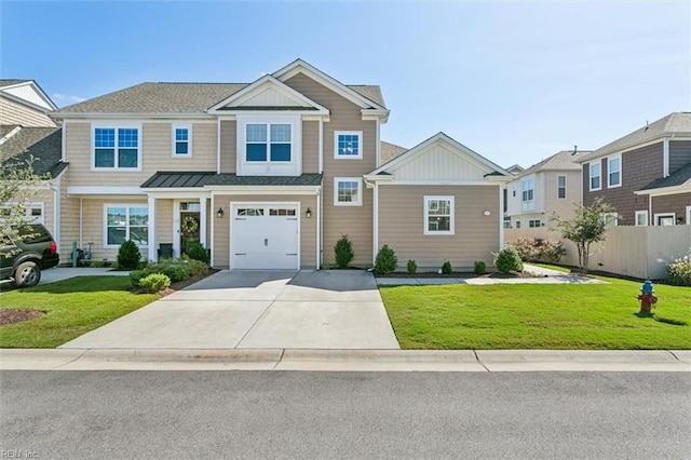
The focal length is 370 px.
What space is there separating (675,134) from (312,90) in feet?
58.8

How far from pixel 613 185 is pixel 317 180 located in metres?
18.3

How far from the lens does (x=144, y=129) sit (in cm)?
1659

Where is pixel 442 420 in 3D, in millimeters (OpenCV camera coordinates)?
(1009, 1990, 3828)

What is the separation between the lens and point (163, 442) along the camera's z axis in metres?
3.42

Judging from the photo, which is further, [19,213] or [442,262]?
[442,262]

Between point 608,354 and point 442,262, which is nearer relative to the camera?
point 608,354

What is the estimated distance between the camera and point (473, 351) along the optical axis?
18.7 feet

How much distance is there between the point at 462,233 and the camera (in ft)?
47.3

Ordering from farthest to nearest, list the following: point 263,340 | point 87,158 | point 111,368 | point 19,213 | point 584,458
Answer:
point 87,158
point 19,213
point 263,340
point 111,368
point 584,458

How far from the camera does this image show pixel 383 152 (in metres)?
18.5

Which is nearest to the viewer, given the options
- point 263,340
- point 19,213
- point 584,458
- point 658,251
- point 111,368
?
point 584,458

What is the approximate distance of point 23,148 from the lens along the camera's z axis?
17.5 meters

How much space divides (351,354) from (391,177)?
378 inches

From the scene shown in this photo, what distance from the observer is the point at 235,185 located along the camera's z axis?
14.7 meters

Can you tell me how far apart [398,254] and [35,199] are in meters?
15.7

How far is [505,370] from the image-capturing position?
16.9 feet

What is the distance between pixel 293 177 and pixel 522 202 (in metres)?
26.1

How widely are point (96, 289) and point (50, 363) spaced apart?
5514mm

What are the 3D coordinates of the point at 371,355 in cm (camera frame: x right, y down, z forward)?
(41, 195, 569)

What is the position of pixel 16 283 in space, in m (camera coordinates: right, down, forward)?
(-9.54, 1.55, 10.64)

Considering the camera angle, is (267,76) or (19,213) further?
(267,76)

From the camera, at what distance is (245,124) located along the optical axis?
15.8 meters
